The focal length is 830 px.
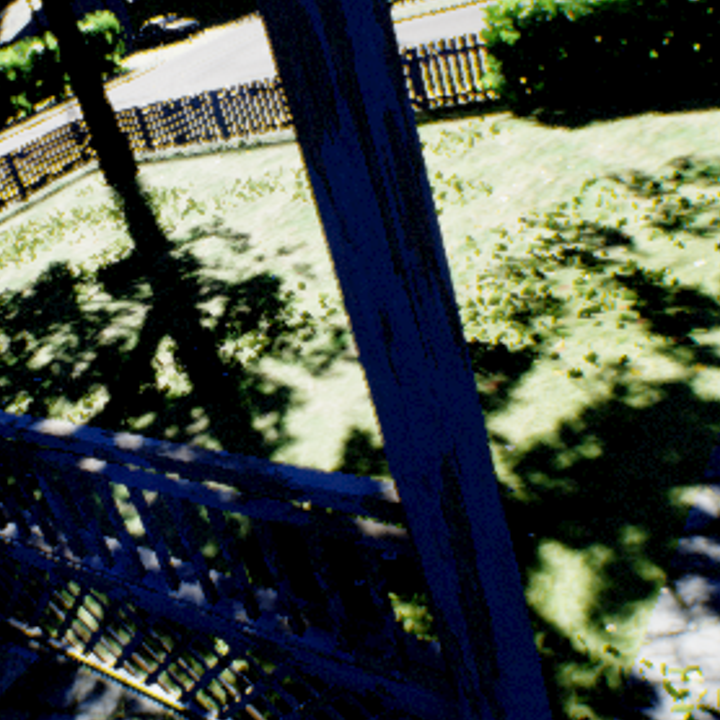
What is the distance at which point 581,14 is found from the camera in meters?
13.1

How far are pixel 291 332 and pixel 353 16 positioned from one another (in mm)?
7292

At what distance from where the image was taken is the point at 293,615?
3.79 meters

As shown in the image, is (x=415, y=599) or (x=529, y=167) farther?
(x=529, y=167)

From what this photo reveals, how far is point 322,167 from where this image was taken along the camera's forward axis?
2.29m

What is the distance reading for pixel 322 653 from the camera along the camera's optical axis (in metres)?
3.78

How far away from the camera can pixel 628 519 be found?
5.79 m

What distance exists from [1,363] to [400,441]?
30.2 feet

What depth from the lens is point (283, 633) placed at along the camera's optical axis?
389 cm

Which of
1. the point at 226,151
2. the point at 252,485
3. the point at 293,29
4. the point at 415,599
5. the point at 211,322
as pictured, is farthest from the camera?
the point at 226,151

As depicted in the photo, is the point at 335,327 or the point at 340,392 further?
the point at 335,327

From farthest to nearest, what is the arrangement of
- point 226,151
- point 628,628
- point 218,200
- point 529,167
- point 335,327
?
1. point 226,151
2. point 218,200
3. point 529,167
4. point 335,327
5. point 628,628

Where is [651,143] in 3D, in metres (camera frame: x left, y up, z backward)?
(-3.64, 2.86, -11.69)

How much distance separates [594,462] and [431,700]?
3.17 meters

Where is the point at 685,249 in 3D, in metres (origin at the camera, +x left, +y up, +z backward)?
(-3.03, 1.10, -8.84)

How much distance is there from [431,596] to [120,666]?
299 cm

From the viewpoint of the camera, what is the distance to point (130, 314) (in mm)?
10989

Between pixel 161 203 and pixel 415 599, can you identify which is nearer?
pixel 415 599

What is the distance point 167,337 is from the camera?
10.00 meters

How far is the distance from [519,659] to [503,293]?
239 inches

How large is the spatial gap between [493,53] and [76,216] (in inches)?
345

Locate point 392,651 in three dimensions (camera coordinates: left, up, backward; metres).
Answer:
(-0.10, -1.17, -3.54)

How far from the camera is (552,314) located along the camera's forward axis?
8164mm
